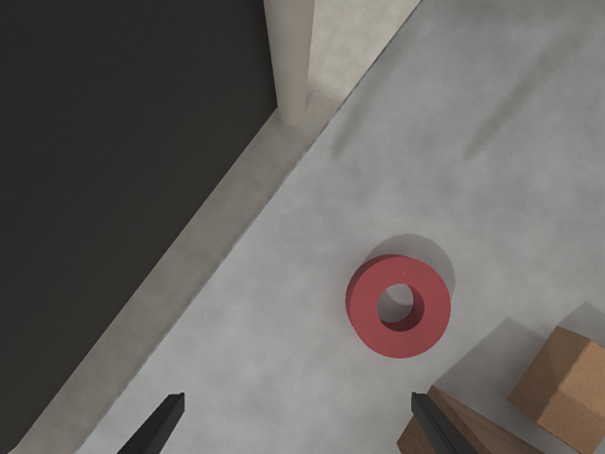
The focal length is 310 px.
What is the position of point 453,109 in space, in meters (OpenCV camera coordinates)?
(0.109, -0.085, 0.221)

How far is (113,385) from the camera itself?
1.067 meters

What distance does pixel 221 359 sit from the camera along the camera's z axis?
21.8 cm

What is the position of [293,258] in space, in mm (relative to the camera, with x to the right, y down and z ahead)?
(-6, 23, 219)

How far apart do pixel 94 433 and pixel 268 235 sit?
0.614 feet

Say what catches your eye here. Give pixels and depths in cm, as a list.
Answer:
- box (566, 390): 19.8 cm

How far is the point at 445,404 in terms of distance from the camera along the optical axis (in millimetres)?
201

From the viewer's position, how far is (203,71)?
54.9cm

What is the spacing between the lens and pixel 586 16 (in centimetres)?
22.3

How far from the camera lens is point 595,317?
0.740 feet

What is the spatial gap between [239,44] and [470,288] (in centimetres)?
59.7

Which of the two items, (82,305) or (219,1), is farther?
(82,305)

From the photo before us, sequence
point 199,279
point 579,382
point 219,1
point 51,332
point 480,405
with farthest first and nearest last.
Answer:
point 199,279 > point 51,332 > point 219,1 > point 480,405 > point 579,382

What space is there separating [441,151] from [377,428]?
0.677 feet

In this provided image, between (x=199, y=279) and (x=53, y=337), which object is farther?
(x=199, y=279)

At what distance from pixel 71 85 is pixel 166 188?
0.403m

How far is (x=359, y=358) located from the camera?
221mm

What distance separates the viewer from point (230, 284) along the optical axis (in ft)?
0.715
